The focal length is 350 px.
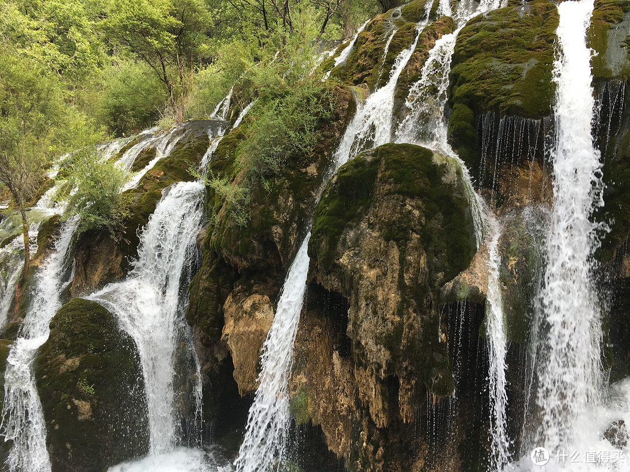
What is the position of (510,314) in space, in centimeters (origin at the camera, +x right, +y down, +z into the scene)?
(272, 110, 485)

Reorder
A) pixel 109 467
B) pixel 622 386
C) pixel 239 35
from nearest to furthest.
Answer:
pixel 622 386 < pixel 109 467 < pixel 239 35

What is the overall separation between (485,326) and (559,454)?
1901 mm

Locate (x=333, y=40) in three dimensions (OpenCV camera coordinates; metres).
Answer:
(0.87, -9.31, 16.61)

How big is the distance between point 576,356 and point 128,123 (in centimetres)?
2360

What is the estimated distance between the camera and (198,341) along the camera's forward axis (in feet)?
25.7

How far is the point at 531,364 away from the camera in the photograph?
487 centimetres

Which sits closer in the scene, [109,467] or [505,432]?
[505,432]

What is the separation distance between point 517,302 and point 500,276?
41 centimetres

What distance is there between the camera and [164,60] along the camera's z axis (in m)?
19.6

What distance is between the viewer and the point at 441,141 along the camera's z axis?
6.61 m

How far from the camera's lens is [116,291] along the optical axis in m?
8.58

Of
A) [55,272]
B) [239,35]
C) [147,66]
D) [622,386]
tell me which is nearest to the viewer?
[622,386]

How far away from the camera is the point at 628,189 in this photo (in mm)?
4750

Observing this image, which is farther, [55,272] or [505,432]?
[55,272]

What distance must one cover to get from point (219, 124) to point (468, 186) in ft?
34.6

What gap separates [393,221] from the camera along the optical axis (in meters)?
5.18

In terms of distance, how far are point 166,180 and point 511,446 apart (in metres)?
10.9

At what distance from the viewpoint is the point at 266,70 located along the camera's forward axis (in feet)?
25.5

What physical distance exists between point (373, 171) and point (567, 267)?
311 cm

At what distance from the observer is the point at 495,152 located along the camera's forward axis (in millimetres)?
6023

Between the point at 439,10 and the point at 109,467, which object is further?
the point at 439,10

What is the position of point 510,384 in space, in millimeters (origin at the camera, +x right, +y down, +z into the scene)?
(2739, 2084, 4898)
